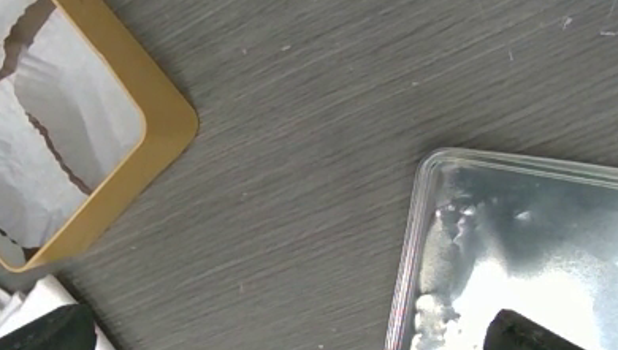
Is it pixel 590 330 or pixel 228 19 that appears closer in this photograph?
pixel 590 330

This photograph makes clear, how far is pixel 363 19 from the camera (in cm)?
32.6

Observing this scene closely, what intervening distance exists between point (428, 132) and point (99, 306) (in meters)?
0.209

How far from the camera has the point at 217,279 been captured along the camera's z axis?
1.183ft

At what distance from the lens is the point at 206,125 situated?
0.355m

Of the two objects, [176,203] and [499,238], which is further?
[176,203]

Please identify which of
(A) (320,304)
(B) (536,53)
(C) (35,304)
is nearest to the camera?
(B) (536,53)

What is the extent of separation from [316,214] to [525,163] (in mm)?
101

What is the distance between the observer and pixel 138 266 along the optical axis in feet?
1.230

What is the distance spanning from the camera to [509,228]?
0.313 meters

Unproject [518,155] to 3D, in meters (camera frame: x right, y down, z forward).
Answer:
(0.093, -0.008, 0.308)

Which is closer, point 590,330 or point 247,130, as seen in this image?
point 590,330

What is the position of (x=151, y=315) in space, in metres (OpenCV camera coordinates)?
(-0.088, 0.079, 0.375)

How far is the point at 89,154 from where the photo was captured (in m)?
0.361

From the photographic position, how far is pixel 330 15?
330mm

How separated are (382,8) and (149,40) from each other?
0.399ft

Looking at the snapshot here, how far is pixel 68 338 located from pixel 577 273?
0.791 ft

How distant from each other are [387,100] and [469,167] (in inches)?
1.93

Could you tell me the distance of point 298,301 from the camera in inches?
13.69

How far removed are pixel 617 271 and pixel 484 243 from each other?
5.8cm

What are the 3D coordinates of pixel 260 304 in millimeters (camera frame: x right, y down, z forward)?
(-25, 68, 355)

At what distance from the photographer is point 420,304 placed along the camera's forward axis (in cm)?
32.7

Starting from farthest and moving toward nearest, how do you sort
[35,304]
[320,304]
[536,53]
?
[35,304]
[320,304]
[536,53]
